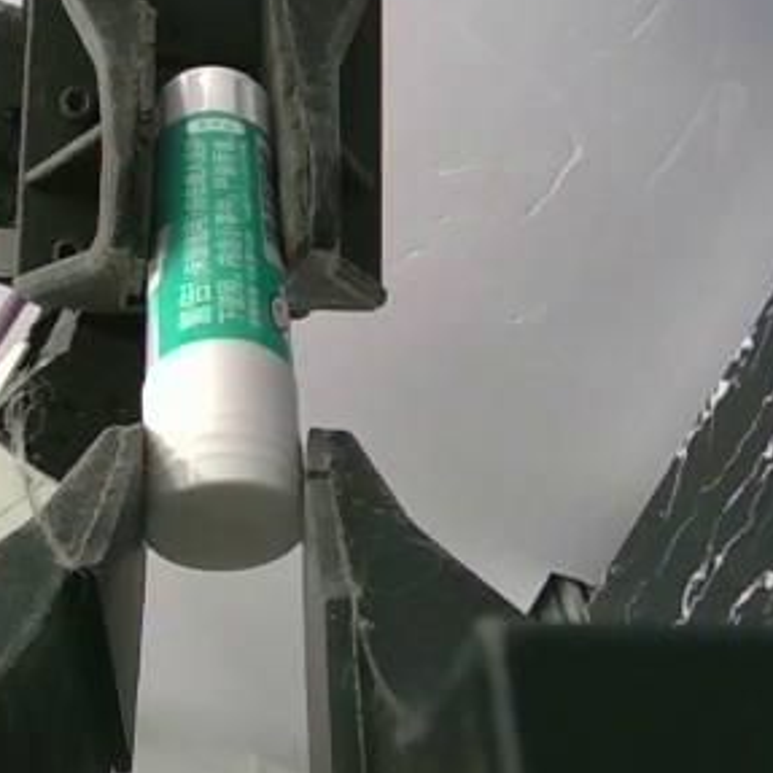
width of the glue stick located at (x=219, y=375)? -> The estimated width of the glue stick located at (x=219, y=375) is 1.8 cm.
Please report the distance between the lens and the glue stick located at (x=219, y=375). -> The glue stick located at (x=219, y=375) lies at roughly 14.2 cm from the camera.
